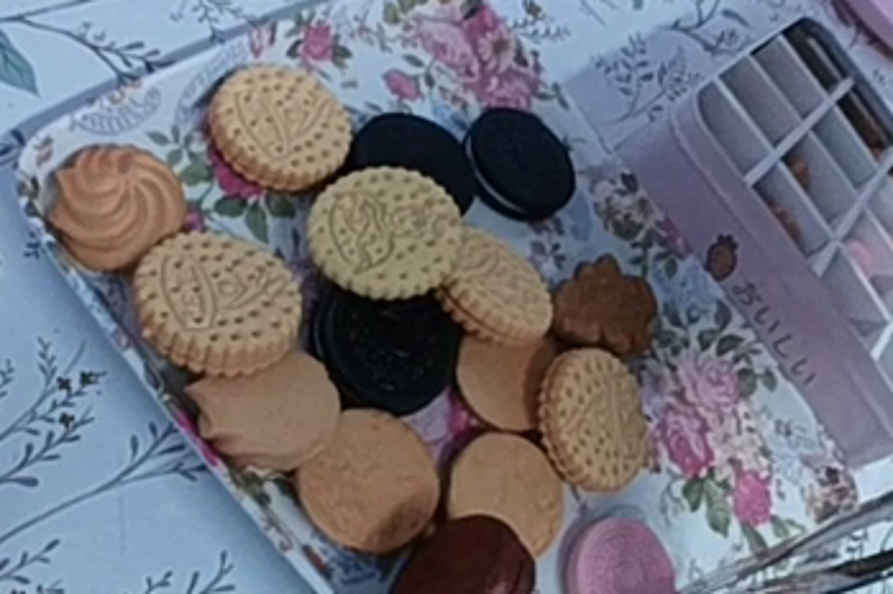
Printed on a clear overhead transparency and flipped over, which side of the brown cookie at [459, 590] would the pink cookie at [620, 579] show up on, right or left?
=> Left
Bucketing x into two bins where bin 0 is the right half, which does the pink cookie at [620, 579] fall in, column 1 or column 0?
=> Column 0
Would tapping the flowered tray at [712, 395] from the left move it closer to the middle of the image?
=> No
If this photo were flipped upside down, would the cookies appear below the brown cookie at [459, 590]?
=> Yes
